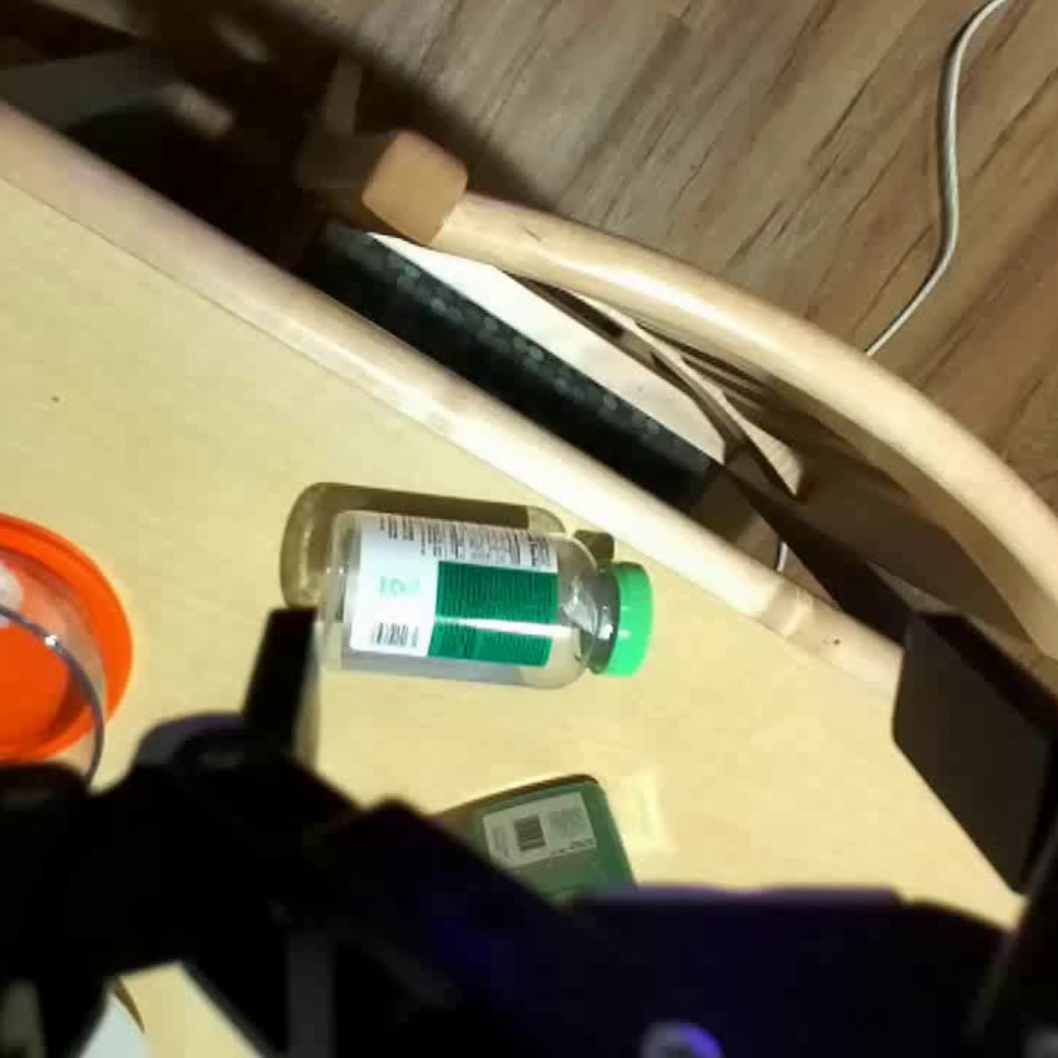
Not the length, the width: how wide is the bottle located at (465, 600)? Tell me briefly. I'd estimate 0.075 metres.
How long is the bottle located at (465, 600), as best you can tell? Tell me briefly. It's about 0.161 metres long.
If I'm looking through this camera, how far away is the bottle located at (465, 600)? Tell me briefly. Close to 0.505 metres.
